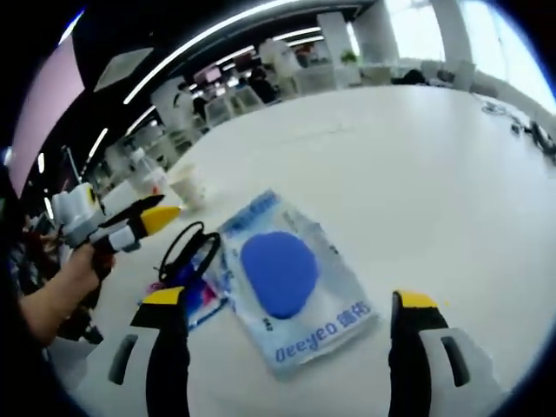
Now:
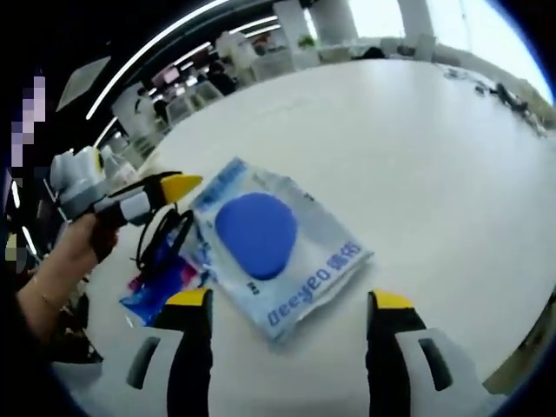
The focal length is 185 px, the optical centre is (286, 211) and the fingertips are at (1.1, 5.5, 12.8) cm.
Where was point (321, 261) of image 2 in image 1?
[333, 314]
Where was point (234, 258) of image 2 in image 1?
[254, 292]
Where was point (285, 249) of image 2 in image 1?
[303, 295]
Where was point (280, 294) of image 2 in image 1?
[290, 336]
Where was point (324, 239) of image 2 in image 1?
[340, 293]
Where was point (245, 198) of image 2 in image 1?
[273, 235]
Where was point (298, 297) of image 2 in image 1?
[305, 342]
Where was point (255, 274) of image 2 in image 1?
[271, 312]
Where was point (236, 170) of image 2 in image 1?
[268, 203]
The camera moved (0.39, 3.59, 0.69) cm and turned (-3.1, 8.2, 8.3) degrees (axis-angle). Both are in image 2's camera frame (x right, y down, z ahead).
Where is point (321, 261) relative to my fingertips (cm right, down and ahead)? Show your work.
In image 1: (333, 314)
Lens distortion: too large to triangulate
Depth: about 13.9 cm
Right of the camera: about 2.8 cm
Down from the camera: about 3.9 cm
From the fingertips = (right, down, depth) - fingertips = (2.8, 3.9, 13.9) - (1.1, 5.5, 12.8) = (1.7, -1.6, 1.1) cm
If I closed now, would that point be between the fingertips? maybe
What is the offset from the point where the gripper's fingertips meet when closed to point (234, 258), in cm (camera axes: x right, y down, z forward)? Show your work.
In image 1: (254, 292)
Lens distortion: too large to triangulate
Depth: about 17.2 cm
Right of the camera: about -5.1 cm
Down from the camera: about 4.6 cm
From the fingertips = (right, down, depth) - fingertips = (-5.1, 4.6, 17.2) - (1.1, 5.5, 12.8) = (-6.2, -0.9, 4.4) cm
If I closed now, would that point be between the fingertips? no
